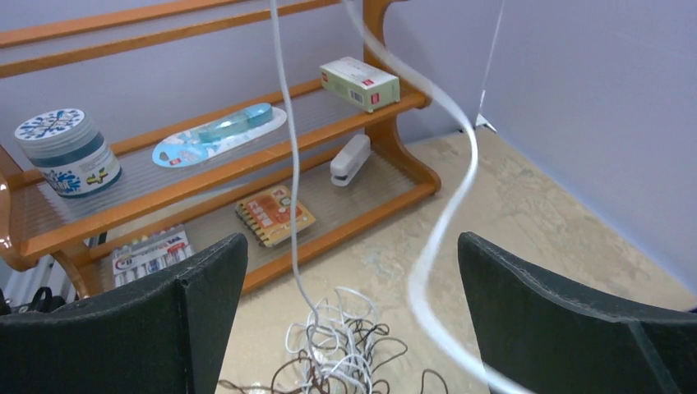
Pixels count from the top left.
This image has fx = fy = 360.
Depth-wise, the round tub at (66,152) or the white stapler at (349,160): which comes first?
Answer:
the round tub
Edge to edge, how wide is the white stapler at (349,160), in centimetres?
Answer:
4.4 cm
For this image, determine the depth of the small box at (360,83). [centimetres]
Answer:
45.2 cm
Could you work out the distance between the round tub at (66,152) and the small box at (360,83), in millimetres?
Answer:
322 mm
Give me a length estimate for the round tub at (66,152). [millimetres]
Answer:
91 mm
